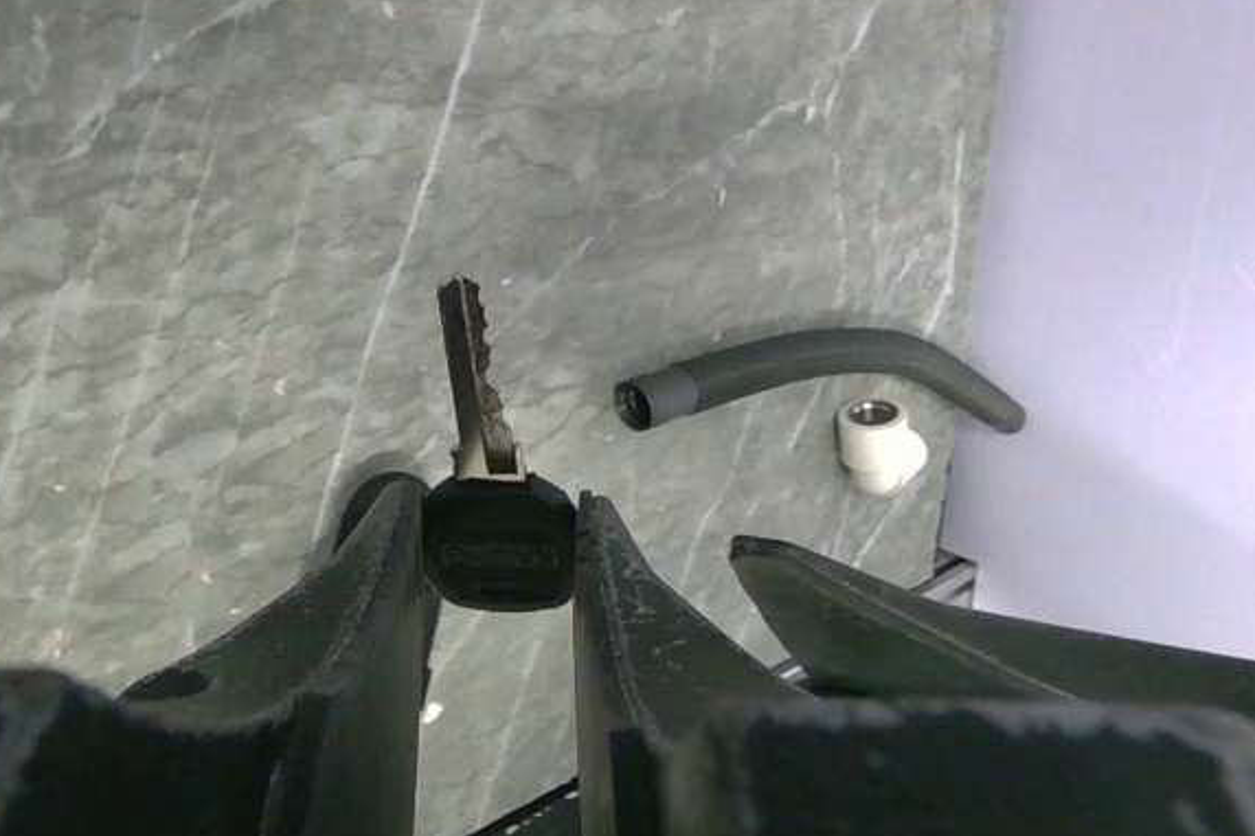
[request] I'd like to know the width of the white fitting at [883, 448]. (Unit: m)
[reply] 0.042 metres.
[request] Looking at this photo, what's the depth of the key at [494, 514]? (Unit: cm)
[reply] 14.4 centimetres.
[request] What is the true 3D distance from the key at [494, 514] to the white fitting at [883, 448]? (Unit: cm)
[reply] 43.9 centimetres.
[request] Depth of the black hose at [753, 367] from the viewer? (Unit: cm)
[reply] 45.4 centimetres.
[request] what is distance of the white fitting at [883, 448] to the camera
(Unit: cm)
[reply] 53.5 centimetres.
